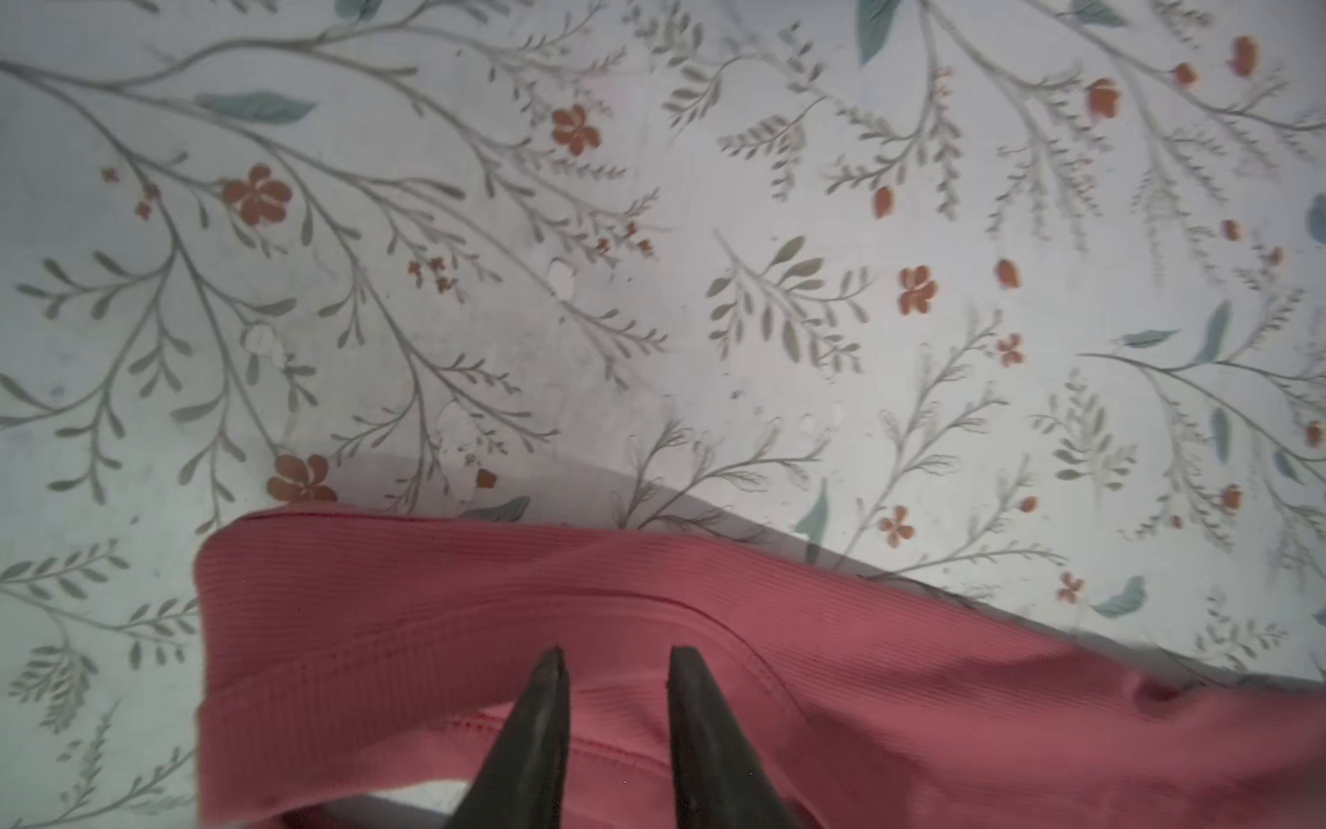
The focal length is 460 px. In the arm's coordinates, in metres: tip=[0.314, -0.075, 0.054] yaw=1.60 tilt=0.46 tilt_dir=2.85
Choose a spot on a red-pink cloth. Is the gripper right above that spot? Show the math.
Red-pink cloth: pixel (918, 715)
Where the gripper would land: (595, 575)
Error right in the picture ≈ 0.116 m
Error up in the picture ≈ -0.053 m
Picture right, in the arm's axes = (cos(yaw), sin(yaw)) = (cos(1.60), sin(1.60)) = (-0.029, 1.000)
Picture up, in the arm's axes = (-sin(yaw), cos(yaw)) = (-1.000, -0.029)
Move = error right × picture right + error up × picture up = 0.116 × (-0.029, 1.000) + (-0.053) × (-1.000, -0.029) = (0.050, 0.118) m
New position = tip + move = (0.314, -0.075) + (0.050, 0.118) = (0.364, 0.043) m
Distance to move = √(0.050² + 0.118²) = 0.128 m
Lined up (within 0.02 m)? 0.128 ≥ 0.02, so no
